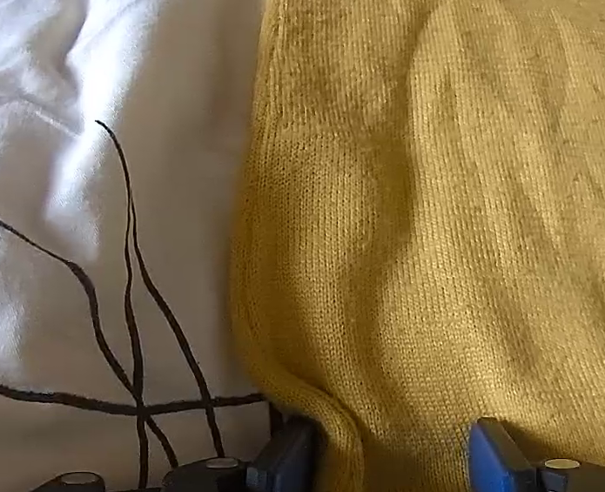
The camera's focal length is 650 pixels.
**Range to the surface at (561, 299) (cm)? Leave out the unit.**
16.2

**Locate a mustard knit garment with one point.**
(575, 142)

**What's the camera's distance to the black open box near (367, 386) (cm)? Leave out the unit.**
not in the image

